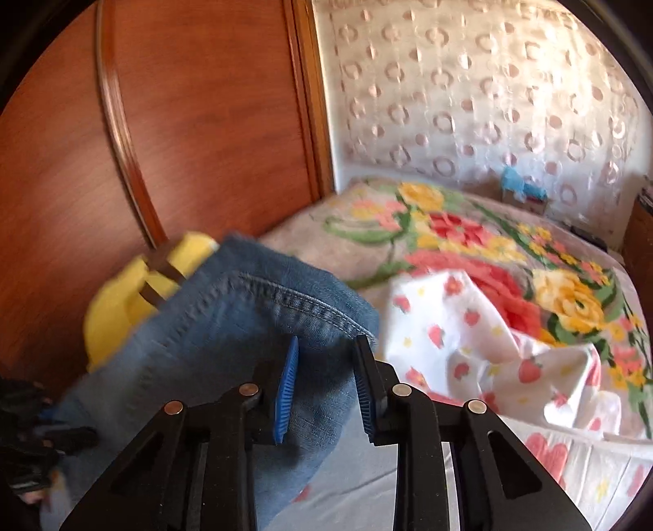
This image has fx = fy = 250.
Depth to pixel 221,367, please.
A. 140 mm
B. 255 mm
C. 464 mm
A
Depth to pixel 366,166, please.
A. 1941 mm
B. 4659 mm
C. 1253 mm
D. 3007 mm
A
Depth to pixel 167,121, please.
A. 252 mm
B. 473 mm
B
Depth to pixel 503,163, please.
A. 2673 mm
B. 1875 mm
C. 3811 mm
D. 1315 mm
D
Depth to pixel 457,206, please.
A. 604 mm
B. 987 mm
B
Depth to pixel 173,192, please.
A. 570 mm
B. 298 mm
A
